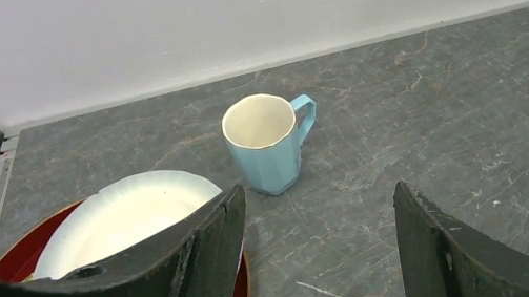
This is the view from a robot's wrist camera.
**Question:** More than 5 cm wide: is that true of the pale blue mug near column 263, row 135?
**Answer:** Yep.

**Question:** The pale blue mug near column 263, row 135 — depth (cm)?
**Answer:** 49.7 cm.

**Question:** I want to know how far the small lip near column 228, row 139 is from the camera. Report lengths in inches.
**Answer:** 17.3 in.

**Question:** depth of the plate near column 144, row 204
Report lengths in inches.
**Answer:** 18.3 in.

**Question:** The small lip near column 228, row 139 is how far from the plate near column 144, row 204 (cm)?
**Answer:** 12.9 cm.

